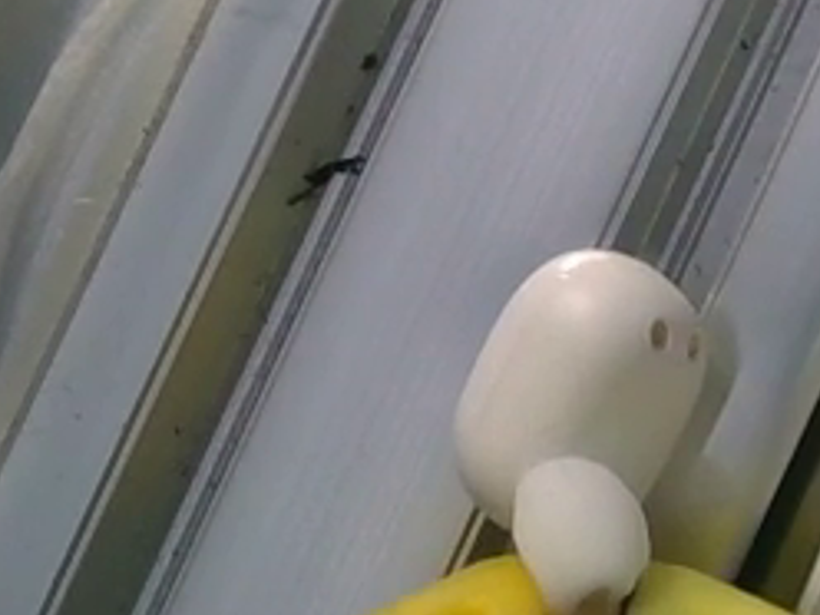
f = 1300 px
The camera is staying still. Which way should the small white stemmed earbud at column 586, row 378 move so it's centred from side to side in the photo?
Answer:
left
width of the small white stemmed earbud less than 29 mm? Yes or no?
Answer:
yes
